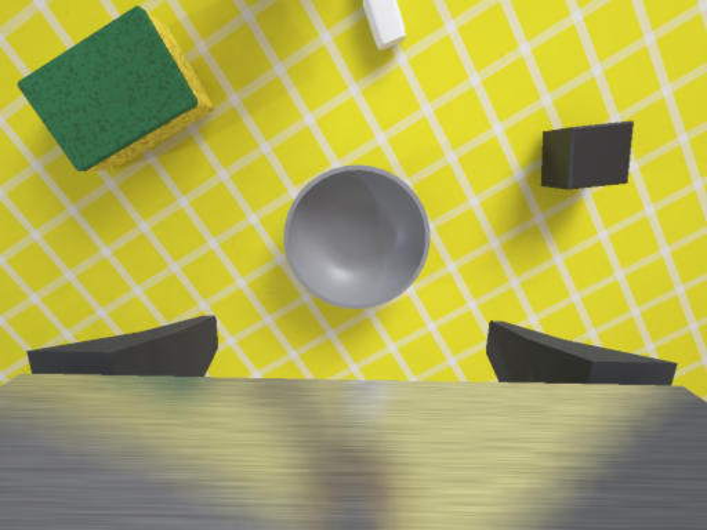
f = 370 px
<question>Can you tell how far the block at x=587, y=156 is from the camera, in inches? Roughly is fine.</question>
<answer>8 in</answer>
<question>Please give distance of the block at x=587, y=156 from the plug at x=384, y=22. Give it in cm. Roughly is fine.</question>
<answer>14 cm</answer>
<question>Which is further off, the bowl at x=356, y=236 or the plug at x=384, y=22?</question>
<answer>The bowl</answer>
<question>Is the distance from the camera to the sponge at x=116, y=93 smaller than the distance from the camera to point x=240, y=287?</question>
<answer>Yes</answer>
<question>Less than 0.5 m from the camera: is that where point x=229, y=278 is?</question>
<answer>Yes</answer>
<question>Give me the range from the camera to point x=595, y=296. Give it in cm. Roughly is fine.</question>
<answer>28 cm</answer>
